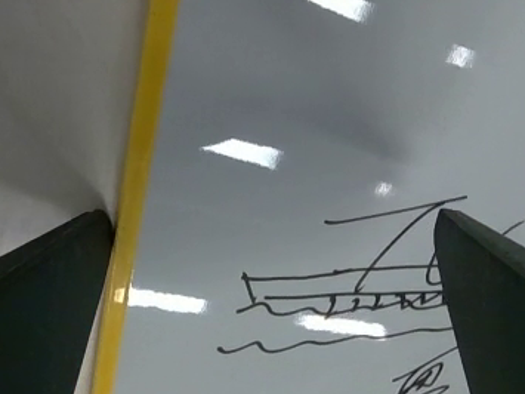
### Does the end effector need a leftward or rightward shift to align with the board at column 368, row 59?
right

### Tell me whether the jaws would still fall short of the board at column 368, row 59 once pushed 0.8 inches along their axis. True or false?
true

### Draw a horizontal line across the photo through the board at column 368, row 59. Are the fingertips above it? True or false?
false

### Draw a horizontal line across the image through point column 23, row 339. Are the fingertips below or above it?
above

